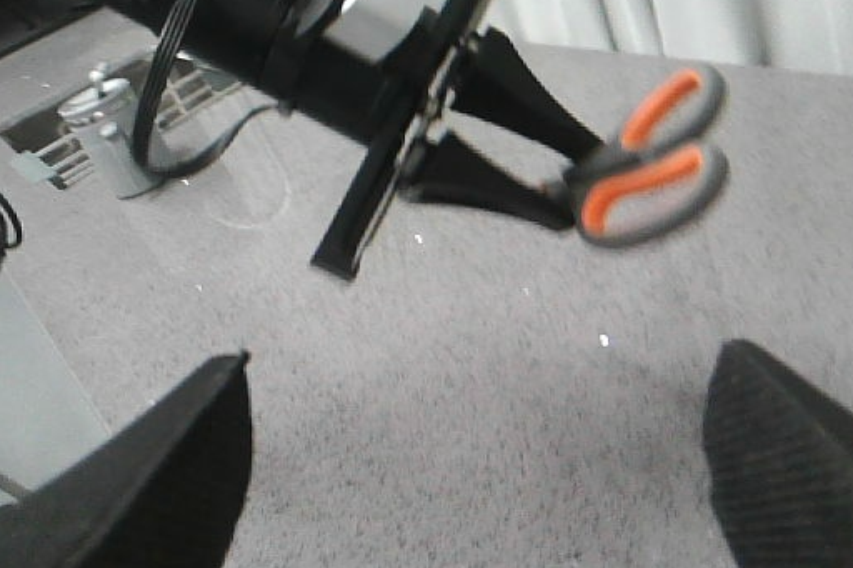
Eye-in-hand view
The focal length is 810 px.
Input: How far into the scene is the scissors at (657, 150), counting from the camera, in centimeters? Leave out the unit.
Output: 32.4
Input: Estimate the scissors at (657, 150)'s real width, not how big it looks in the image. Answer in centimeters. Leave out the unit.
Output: 7.1
